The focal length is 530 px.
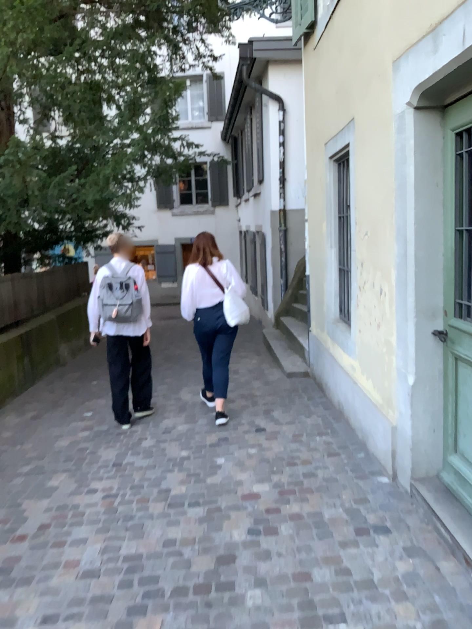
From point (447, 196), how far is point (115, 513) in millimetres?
2548

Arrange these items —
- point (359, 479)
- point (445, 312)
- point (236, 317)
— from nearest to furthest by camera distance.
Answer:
point (445, 312), point (359, 479), point (236, 317)

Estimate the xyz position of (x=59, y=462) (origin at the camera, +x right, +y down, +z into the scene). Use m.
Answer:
(-1.34, 1.18, 4.02)

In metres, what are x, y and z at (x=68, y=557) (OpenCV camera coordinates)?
(-0.85, 1.28, 2.69)

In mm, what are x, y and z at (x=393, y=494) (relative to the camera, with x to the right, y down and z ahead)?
(907, 1068, 3020)

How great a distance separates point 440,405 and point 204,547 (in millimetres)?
1444

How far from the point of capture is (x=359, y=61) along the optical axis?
10.9 feet

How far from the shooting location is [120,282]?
451 cm

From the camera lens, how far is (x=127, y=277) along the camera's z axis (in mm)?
4496

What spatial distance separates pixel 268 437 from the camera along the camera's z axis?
4152mm

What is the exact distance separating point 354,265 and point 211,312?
131 centimetres

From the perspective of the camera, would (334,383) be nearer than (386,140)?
No

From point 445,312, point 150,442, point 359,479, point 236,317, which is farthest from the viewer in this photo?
point 236,317

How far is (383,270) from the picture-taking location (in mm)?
3195

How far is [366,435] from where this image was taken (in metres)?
3.74

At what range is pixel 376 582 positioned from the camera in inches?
89.0

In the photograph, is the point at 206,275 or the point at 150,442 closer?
the point at 150,442

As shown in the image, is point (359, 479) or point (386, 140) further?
point (359, 479)

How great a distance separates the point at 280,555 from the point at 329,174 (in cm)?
330

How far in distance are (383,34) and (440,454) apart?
7.53 ft

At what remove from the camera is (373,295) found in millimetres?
3473

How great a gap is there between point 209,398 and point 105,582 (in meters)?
2.49

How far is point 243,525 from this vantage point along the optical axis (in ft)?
9.27
